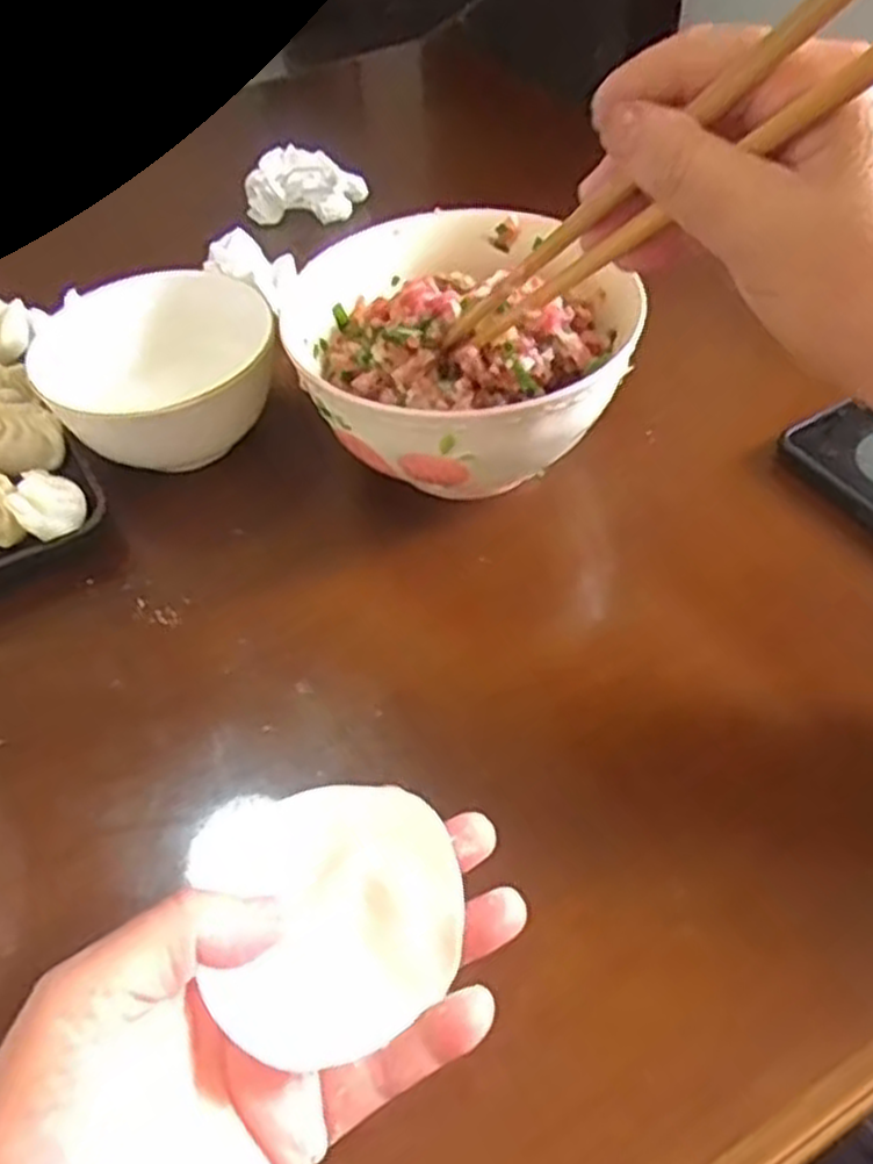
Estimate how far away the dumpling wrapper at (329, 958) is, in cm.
25.7
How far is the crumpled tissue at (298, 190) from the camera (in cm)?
60.0
